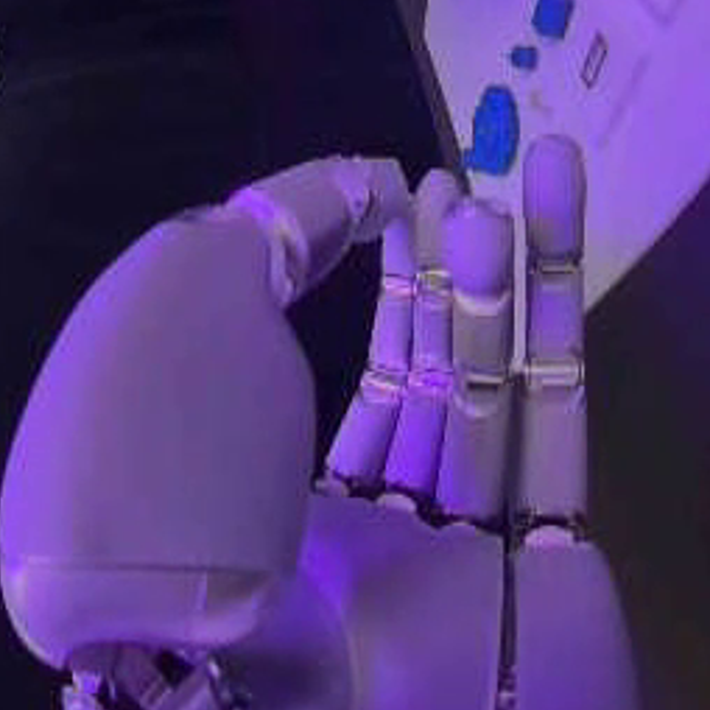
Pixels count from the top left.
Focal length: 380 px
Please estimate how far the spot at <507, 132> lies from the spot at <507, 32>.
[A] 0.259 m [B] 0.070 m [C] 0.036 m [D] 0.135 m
[B]
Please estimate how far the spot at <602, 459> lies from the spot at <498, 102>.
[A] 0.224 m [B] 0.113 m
[A]
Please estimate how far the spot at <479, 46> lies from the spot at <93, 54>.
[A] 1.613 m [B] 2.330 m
[A]
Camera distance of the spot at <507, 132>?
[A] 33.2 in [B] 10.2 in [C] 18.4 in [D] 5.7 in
[B]
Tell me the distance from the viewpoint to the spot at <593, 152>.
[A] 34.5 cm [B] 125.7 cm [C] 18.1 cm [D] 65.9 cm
[C]
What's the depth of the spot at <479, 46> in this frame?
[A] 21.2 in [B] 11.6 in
[B]
